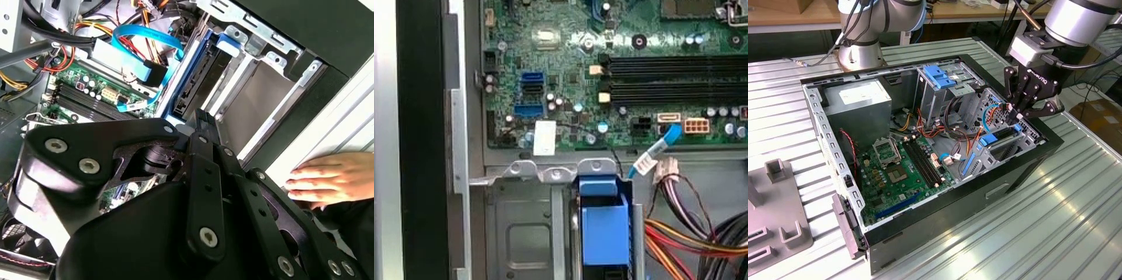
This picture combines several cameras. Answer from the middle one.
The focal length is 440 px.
Need the camera-distance difference: the spot at 714,213 minus the disk @ 607,225. Answer in a sentence. The front-to-back separation from the disk @ 607,225 back to the spot at 714,213 is 14.8 cm.
Need the camera-distance difference: the spot at 542,46 minus the spot at 466,205. Answer in a sentence. The front-to-back separation from the spot at 466,205 back to the spot at 542,46 is 15.2 cm.
Need the camera-distance difference: the spot at 377,269 minus the spot at 431,119. Answer in a sentence. The front-to-back separation from the spot at 431,119 back to the spot at 377,269 is 17.3 cm.
Need the camera-distance difference: the spot at 681,141 minus the spot at 558,257. Answer in a sentence. The front-to-back separation from the spot at 558,257 back to the spot at 681,141 is 13.7 cm.
Based on this photo, what's the distance between the spot at 558,257 and the disk @ 607,225? Answer in a sentence. The spot at 558,257 and the disk @ 607,225 are 2.7 cm apart.
If I drew a straight line from the spot at 431,119 to the spot at 542,46, how long would it be? Answer in a sentence. As the crow flies, the spot at 431,119 to the spot at 542,46 is 17.3 cm.
